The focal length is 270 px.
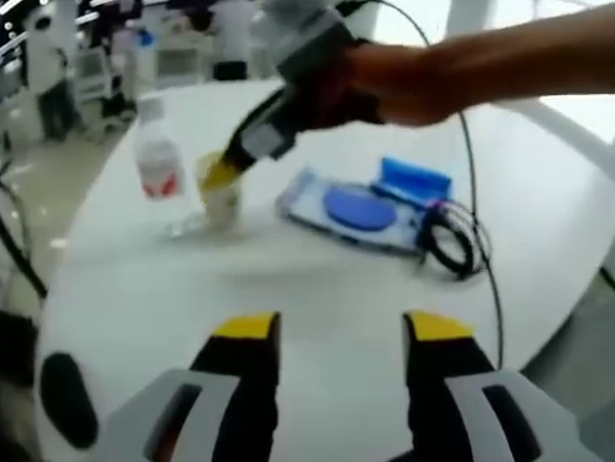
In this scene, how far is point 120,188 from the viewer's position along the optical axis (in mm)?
383

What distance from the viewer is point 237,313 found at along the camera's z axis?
0.25 meters

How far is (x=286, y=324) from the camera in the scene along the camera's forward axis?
0.25 metres

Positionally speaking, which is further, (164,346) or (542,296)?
(542,296)

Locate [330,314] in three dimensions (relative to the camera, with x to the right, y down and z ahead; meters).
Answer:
(0.021, 0.086, 0.262)

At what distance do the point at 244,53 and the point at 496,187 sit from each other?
262.4cm

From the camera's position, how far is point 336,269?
30.7 centimetres

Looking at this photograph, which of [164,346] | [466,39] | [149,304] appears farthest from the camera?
[149,304]

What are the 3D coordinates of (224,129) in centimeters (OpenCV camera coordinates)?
(-20.0, -23.3, 57.7)

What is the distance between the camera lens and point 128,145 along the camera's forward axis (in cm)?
49.8

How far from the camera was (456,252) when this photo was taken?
1.104 feet

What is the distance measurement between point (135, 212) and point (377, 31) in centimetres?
477.7

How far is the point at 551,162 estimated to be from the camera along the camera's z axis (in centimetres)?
72.7

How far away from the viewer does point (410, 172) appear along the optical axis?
1.333 ft

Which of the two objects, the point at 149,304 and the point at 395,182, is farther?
the point at 395,182

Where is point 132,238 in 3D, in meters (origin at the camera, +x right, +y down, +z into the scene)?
(-0.241, 0.016, 0.308)

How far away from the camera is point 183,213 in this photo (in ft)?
1.03

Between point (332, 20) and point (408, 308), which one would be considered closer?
point (332, 20)

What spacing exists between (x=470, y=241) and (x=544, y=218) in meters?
0.29

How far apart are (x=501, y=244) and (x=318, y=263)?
11.86 inches

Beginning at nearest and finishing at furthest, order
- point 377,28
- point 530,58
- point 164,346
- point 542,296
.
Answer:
point 530,58 → point 164,346 → point 542,296 → point 377,28

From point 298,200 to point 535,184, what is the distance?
2.180 feet

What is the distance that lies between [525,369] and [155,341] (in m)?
0.39
